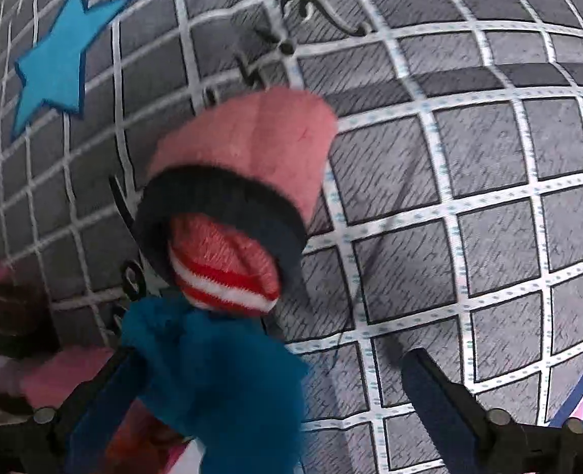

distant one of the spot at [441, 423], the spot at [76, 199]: the spot at [76, 199]
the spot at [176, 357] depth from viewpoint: 10 cm
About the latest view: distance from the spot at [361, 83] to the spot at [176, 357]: 13 cm
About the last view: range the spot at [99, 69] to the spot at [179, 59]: 6 cm
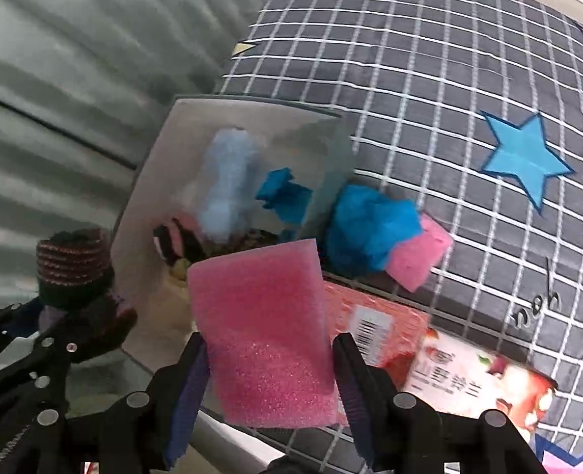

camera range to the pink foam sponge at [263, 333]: 10 cm
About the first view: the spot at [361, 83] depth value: 12 cm
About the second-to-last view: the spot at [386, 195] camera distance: 12 cm
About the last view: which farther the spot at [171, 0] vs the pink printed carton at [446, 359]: the spot at [171, 0]
